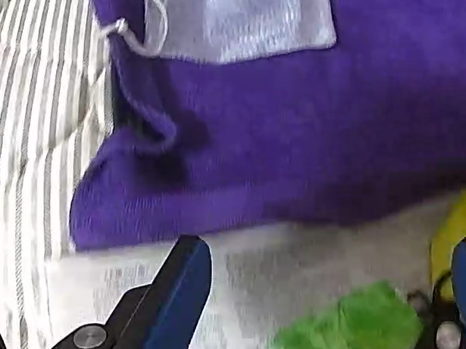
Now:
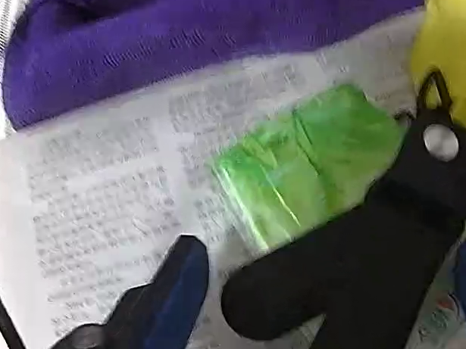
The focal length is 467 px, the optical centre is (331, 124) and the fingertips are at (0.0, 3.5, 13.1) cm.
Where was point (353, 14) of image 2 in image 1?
[392, 188]
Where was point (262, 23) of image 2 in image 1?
[312, 189]
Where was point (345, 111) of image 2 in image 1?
[379, 307]
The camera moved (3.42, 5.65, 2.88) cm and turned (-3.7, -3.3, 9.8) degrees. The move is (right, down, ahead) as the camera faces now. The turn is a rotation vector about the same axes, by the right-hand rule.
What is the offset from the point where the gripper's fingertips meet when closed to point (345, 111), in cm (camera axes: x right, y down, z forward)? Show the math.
In image 1: (379, 307)
Lens distortion: too large to triangulate
Estimated depth ≈ 13.8 cm
Right of the camera = (x − centre x) × depth ÷ focal length = (345 − 331) × 13.8 ÷ 467 = 0.4 cm
Down from the camera = (y − centre y) × depth ÷ focal length = (111 − 124) × 13.8 ÷ 467 = -0.4 cm
Offset = (right, down, depth) − fingertips = (0.4, -0.4, 13.8) − (0.0, 3.5, 13.1) = (0.4, -3.9, 0.7) cm
Between the fingers? no
